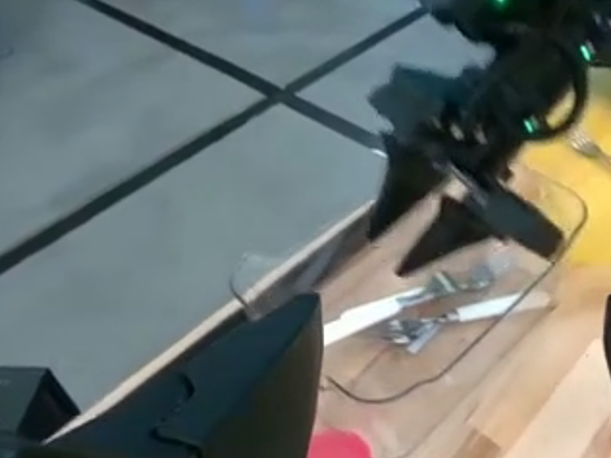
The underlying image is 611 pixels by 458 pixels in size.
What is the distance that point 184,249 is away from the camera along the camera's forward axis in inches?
72.93

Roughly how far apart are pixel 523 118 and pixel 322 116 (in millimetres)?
1904

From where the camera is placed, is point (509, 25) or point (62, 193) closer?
point (509, 25)

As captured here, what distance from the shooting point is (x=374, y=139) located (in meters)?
2.118

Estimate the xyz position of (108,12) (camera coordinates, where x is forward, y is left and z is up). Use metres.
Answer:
(3.030, 0.892, 1.003)

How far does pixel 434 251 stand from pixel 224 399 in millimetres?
363

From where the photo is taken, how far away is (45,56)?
2.766 m

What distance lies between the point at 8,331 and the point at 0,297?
0.450ft

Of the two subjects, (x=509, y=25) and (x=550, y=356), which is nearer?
(x=509, y=25)

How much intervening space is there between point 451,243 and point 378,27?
8.045ft

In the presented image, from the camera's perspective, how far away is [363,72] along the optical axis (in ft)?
8.004

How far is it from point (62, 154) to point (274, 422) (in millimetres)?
2334

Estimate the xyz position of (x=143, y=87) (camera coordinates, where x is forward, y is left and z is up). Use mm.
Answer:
(2517, 610, 547)

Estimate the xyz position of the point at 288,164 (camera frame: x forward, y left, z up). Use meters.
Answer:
(2.079, 0.049, 0.212)

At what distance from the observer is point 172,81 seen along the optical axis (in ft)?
8.308

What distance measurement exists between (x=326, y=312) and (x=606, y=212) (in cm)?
30.4

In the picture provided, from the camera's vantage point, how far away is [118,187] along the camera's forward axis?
2.088 metres

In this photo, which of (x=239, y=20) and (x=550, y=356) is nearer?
(x=550, y=356)

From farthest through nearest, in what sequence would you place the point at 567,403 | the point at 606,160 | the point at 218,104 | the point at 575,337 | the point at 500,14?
the point at 218,104, the point at 606,160, the point at 575,337, the point at 567,403, the point at 500,14

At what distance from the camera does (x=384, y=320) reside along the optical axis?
1.763 feet

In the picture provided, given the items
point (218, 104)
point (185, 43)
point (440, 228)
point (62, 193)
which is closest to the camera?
point (440, 228)

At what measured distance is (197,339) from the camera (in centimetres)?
54.1

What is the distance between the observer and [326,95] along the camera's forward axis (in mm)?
2342
